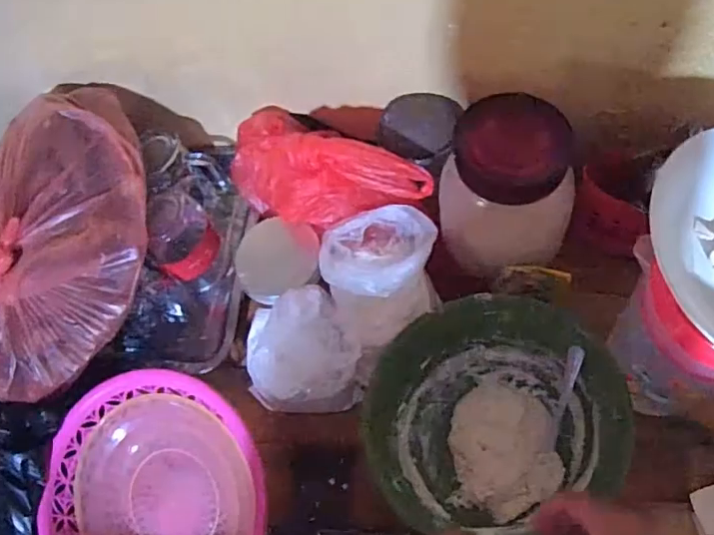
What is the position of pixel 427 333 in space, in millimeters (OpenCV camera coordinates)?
(68, 64, 592)

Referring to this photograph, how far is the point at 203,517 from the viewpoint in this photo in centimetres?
59.4

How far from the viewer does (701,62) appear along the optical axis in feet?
1.680

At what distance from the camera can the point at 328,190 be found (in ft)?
1.836

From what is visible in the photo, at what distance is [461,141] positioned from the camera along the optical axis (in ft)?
1.748

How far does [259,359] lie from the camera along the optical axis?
0.561 metres

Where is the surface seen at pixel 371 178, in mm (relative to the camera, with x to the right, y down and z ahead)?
(11, -81, 561)

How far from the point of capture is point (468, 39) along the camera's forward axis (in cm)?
57.4

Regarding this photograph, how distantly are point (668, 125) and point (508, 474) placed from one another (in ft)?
1.330

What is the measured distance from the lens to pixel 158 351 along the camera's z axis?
705 millimetres

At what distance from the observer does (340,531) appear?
22.25 inches

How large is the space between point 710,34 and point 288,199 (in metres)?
0.426

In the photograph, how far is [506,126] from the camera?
52.4 cm

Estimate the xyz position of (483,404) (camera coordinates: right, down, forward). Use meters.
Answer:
(0.127, 0.138, 0.599)

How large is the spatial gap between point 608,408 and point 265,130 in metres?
0.447
